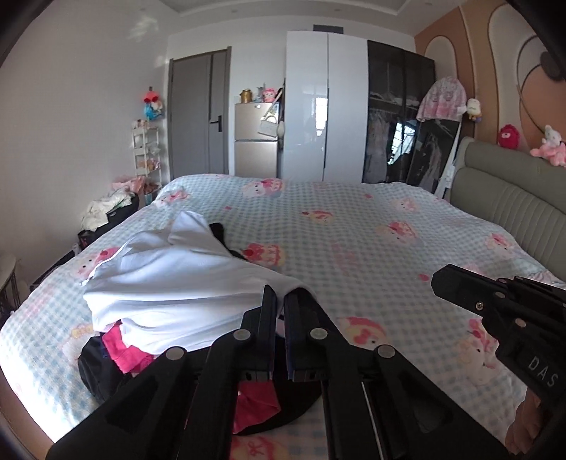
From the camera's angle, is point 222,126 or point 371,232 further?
point 222,126

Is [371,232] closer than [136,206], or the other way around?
[371,232]

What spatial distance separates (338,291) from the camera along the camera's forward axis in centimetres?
49.3

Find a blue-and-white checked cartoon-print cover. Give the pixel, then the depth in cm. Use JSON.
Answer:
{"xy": [371, 226], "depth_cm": 81.9}

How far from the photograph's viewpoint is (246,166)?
216.9 cm

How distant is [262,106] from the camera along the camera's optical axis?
1881 millimetres

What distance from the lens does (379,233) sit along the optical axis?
0.78m

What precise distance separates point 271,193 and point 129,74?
7.553 feet

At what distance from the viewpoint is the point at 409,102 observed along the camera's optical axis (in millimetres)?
1595

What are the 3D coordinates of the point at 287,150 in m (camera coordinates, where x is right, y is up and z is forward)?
(0.093, 0.808, 1.974)

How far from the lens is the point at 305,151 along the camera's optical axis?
195.1cm

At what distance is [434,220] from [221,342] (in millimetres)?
1122

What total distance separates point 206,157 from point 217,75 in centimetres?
110.8

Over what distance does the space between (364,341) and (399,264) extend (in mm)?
340

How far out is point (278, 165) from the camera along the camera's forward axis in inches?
84.35

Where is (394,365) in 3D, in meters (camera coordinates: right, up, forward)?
(0.039, -0.043, 0.055)

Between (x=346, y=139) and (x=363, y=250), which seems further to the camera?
(x=346, y=139)

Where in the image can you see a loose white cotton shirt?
[170,283]

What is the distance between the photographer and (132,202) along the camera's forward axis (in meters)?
1.62
